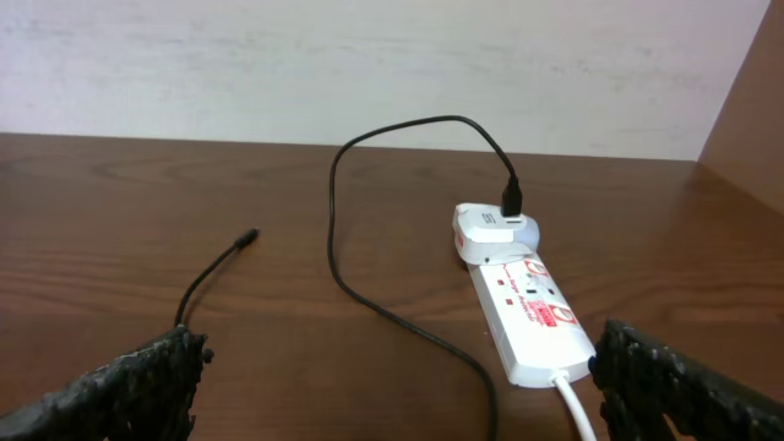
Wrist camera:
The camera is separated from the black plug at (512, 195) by 0.34 meters.
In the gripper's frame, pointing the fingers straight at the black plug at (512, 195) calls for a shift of 0.10 meters to the right and 0.05 meters down.
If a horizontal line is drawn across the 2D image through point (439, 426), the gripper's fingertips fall above it.
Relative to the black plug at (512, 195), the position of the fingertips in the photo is lower.
